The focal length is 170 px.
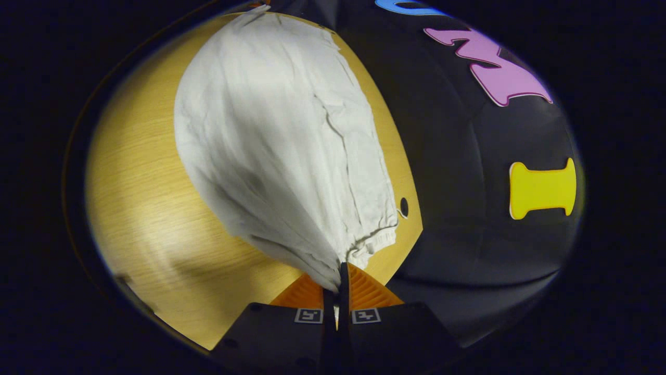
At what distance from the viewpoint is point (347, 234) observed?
8.63 inches

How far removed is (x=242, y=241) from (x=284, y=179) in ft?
0.27

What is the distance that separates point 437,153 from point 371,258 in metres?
0.35

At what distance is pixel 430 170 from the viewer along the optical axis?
0.41 meters

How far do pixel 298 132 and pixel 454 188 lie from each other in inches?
16.49

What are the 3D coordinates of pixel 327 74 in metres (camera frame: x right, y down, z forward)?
(-0.014, -0.260, 0.250)

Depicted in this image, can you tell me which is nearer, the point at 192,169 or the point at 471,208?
the point at 192,169

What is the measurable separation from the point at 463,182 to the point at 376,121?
0.29 m

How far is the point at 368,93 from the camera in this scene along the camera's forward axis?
14.58 inches

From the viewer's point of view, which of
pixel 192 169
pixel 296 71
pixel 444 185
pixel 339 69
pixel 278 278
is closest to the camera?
pixel 192 169

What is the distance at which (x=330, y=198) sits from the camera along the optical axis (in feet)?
0.66

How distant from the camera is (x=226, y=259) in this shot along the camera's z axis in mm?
116

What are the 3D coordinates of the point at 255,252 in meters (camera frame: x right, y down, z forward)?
(-0.075, 0.066, 0.137)

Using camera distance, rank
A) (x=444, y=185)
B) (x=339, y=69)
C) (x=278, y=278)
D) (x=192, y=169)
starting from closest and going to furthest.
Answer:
1. (x=192, y=169)
2. (x=278, y=278)
3. (x=339, y=69)
4. (x=444, y=185)

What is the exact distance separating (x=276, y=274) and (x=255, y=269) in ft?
0.08

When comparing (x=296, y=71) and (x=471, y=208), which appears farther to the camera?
(x=471, y=208)

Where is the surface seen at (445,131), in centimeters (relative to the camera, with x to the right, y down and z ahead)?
(29.0, -17.7, 33.4)

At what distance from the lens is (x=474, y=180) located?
1.026 ft

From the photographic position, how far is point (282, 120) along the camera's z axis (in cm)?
16.9

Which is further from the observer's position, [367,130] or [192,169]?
[367,130]

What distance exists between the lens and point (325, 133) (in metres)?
0.22

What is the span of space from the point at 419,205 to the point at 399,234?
189 millimetres

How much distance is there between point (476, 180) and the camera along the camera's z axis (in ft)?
1.00
